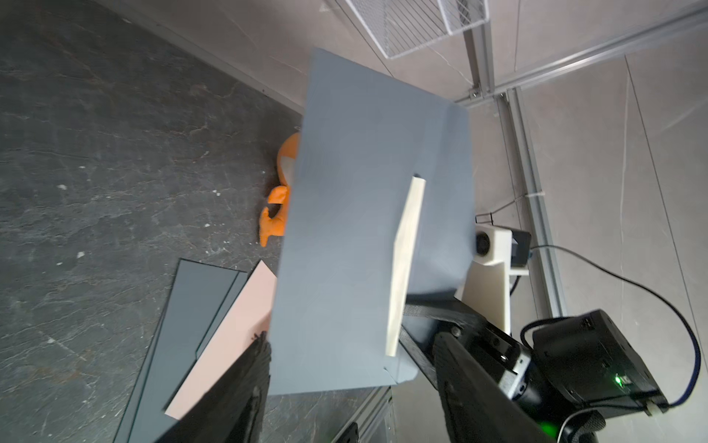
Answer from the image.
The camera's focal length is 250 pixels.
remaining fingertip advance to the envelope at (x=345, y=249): 8.0 centimetres.
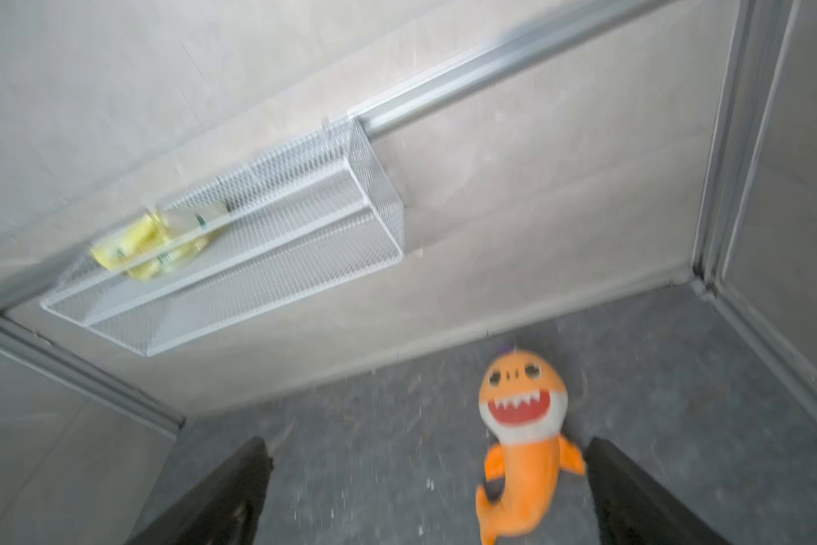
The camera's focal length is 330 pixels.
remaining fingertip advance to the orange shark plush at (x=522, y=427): 22.3 centimetres.
